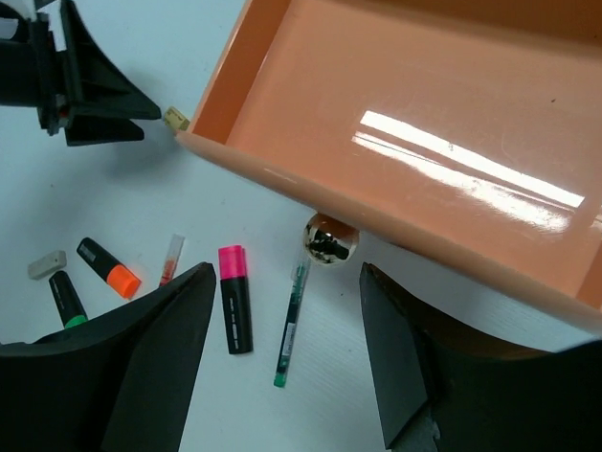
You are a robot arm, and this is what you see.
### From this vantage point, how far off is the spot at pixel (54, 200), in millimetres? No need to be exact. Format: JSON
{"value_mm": 514}

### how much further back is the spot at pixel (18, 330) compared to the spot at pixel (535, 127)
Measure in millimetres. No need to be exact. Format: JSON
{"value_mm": 328}

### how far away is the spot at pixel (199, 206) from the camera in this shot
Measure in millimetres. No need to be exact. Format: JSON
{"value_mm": 424}

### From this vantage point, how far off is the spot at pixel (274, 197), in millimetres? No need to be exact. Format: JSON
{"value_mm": 392}

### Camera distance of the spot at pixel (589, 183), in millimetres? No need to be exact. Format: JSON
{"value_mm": 144}

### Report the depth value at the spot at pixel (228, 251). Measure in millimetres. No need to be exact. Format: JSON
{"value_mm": 381}

